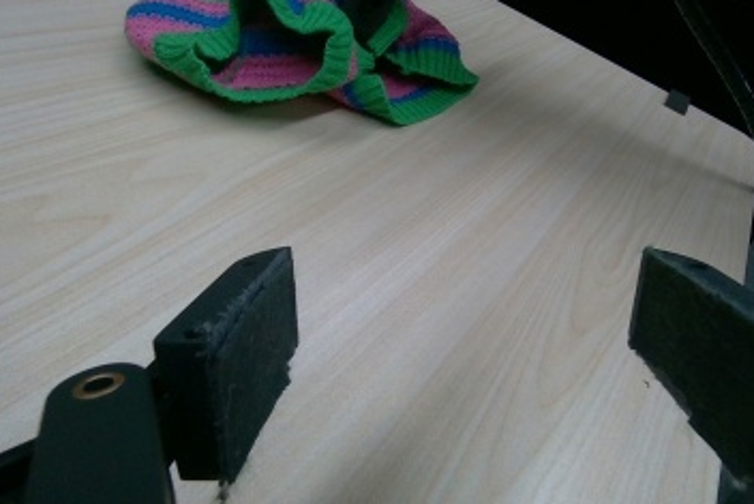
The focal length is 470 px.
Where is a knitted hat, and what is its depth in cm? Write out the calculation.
Pixel: (264, 46)
Opposite edges: (146, 56), (459, 56)
Size in the image = 459 - 146 = 313 px
Real size ≈ 17.6 cm
Distance = focal length · real size / size in the image = 470 · 17.6 / 313 = 26.4 cm
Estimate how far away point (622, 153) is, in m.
0.332
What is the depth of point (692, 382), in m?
0.082
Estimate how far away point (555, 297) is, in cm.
21.5
